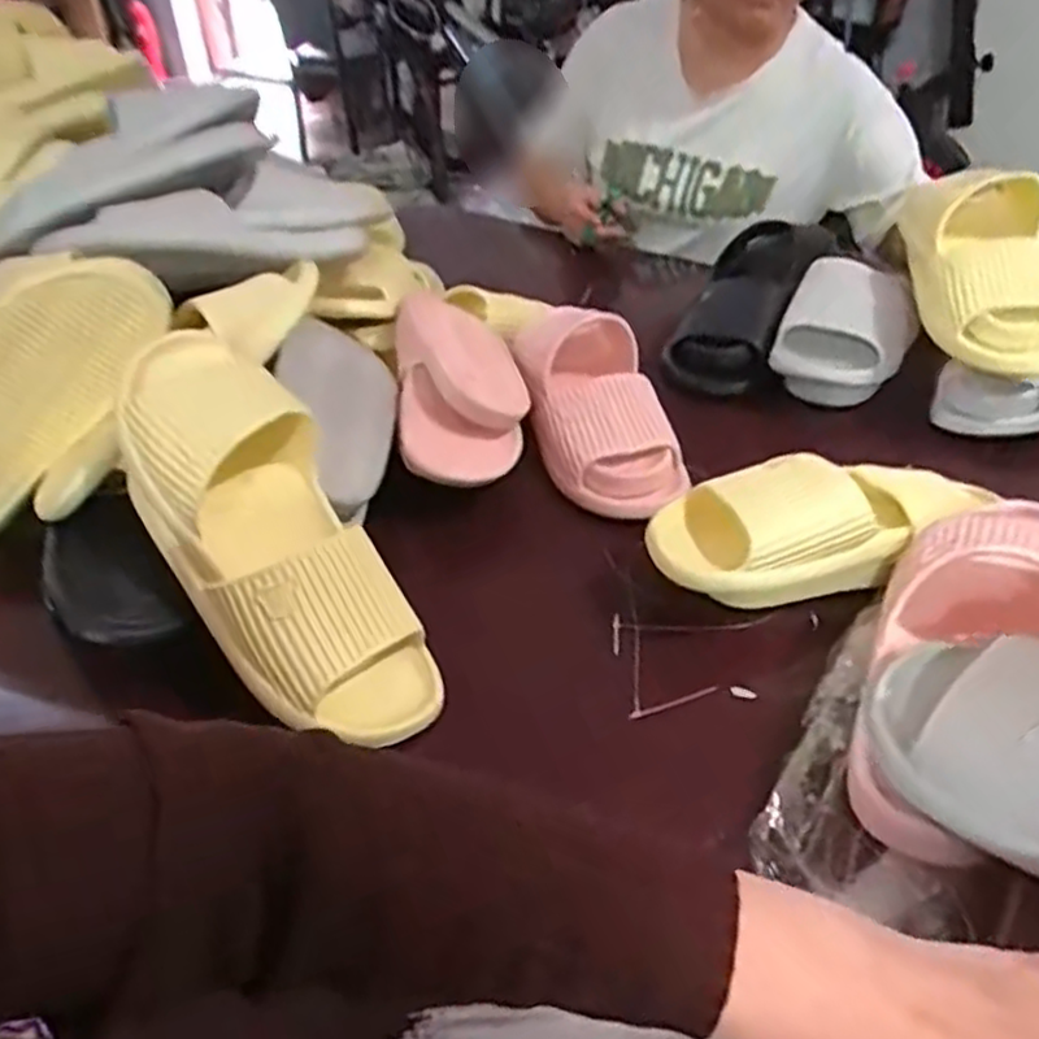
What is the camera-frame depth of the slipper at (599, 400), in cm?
76.5
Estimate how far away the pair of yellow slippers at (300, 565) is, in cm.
54.0
